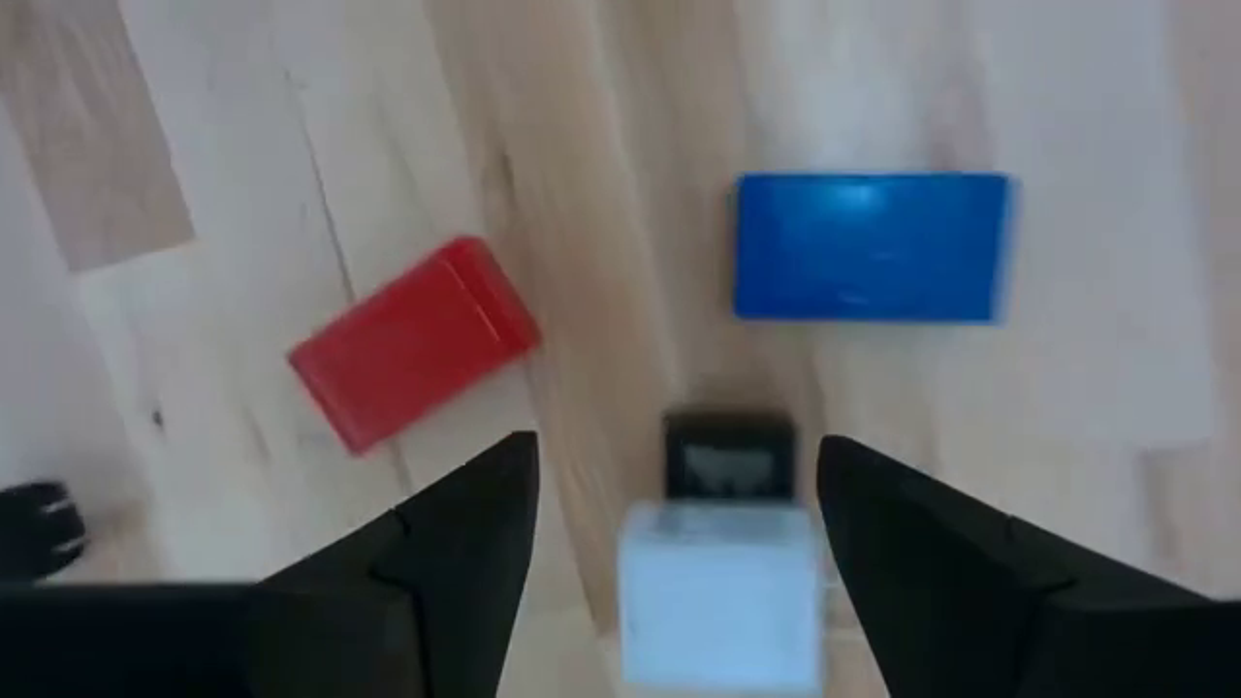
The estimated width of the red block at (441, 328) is 3.3 centimeters.
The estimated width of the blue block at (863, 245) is 3.3 centimeters.
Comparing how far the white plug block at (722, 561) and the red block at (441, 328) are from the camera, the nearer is the white plug block.
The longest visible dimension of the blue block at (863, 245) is 6.0 centimeters.
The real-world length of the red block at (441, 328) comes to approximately 6.2 centimeters.
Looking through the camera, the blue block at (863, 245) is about 14.6 centimeters away.
